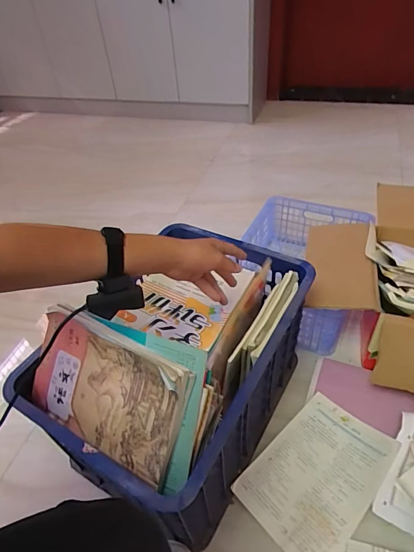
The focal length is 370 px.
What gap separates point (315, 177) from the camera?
160.5cm

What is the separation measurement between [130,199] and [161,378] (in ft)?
4.01

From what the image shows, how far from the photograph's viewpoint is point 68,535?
0.30 m

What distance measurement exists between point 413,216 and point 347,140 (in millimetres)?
998

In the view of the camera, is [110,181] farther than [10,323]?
Yes

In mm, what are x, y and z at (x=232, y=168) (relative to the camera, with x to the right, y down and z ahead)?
(116, -498, 1713)

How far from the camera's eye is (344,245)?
879 millimetres

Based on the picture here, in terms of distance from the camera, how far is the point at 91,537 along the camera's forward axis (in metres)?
0.29

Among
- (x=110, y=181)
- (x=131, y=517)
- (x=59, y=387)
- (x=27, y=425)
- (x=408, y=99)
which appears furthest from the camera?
(x=408, y=99)

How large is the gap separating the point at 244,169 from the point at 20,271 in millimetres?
1432

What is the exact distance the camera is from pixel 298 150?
1750 mm

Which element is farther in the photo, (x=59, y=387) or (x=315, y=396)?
(x=315, y=396)

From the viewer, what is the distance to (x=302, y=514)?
68.5 cm

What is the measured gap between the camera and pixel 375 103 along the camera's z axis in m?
2.14

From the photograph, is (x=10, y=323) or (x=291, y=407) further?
(x=10, y=323)

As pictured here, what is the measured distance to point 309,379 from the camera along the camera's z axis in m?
0.88

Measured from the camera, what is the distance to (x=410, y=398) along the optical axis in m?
0.78

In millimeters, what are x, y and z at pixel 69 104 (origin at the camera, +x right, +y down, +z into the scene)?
(-894, -1116, 2394)

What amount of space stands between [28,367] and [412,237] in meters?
0.94

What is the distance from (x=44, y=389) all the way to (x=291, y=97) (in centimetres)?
237.3

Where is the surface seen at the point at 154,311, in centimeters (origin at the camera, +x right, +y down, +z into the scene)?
(-10.7, 7.2, 75.2)

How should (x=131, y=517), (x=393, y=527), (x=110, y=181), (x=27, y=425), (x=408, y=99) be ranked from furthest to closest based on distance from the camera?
1. (x=408, y=99)
2. (x=110, y=181)
3. (x=27, y=425)
4. (x=393, y=527)
5. (x=131, y=517)

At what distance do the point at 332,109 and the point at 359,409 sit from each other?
6.281 feet
